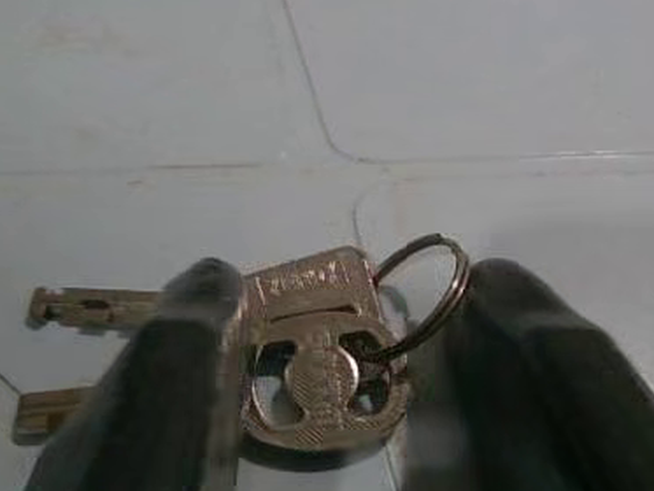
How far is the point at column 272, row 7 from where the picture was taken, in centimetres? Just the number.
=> 15.9
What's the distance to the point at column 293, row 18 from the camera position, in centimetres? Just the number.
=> 15.7
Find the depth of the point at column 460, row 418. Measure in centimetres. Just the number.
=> 9.7
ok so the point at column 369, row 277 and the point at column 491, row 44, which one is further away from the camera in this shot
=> point at column 491, row 44
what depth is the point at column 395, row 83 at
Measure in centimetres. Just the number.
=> 14.2
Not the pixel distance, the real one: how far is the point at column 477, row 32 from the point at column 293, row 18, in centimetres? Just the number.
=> 4.1
